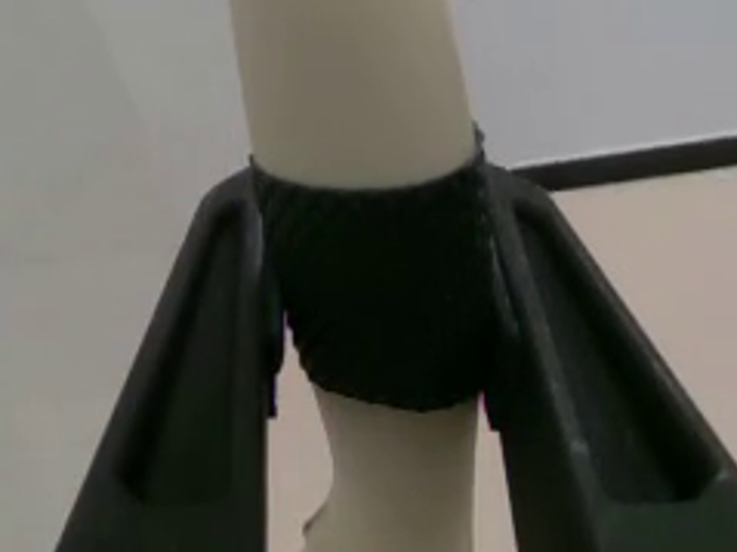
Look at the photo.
> Nearer to camera: point (655, 38), or point (13, 340)?
point (13, 340)
> whether point (10, 309) is farther from the viewer than point (319, 306)
yes
> Work out how far point (402, 140) is from the camera's viewpoint.
9.4 centimeters
> depth of point (636, 143)
214.8 centimeters
